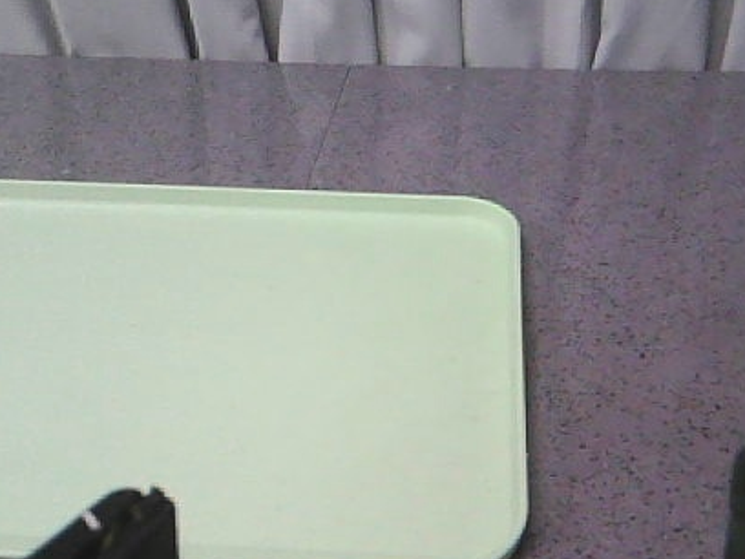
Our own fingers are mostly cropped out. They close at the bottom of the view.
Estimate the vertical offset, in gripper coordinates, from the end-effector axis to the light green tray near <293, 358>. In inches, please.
4.0 in down
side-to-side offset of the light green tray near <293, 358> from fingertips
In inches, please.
2.6 in to the left
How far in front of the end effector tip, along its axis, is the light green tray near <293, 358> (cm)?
approx. 28.2 cm
